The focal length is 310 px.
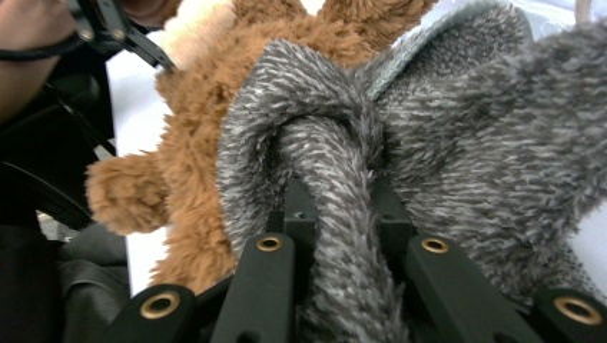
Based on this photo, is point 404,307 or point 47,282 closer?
point 404,307

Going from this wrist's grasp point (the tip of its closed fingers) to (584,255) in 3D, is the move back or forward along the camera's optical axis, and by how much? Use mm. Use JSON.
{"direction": "forward", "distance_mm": 31}

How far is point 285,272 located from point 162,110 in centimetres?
34.6

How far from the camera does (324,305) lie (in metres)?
0.067

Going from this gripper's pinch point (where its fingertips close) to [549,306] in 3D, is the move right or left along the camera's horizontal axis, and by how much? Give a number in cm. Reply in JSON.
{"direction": "right", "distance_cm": 3.4}

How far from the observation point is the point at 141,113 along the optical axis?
14.56 inches

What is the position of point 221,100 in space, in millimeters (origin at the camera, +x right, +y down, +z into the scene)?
(-44, -38, 169)

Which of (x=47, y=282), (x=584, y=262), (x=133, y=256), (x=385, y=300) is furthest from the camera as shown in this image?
(x=47, y=282)

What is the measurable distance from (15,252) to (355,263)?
0.347 m

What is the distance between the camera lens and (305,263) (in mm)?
76

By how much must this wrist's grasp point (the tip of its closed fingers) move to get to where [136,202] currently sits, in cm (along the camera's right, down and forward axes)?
(-11.7, 1.4, 8.9)

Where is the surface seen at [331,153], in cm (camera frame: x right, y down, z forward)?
(0.8, -0.5, 8.8)

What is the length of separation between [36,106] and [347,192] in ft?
1.566

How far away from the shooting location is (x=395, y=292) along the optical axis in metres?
0.070

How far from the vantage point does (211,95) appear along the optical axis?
0.169 meters

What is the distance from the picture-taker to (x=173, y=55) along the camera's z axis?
0.685 feet

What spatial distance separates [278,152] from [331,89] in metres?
0.025

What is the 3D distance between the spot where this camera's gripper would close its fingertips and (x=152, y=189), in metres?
0.142

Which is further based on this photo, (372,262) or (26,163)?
(26,163)

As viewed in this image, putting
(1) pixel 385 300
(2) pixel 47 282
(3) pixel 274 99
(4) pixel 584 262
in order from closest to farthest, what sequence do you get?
(1) pixel 385 300 → (3) pixel 274 99 → (4) pixel 584 262 → (2) pixel 47 282

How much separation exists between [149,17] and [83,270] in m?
0.262

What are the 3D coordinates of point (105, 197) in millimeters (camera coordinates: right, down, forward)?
(-126, 17, 197)

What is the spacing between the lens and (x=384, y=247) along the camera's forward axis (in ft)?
0.253

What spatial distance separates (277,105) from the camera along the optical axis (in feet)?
0.301

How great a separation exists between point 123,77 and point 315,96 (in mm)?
455

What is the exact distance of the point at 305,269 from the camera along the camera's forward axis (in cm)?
7.6

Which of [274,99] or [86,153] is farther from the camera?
[86,153]
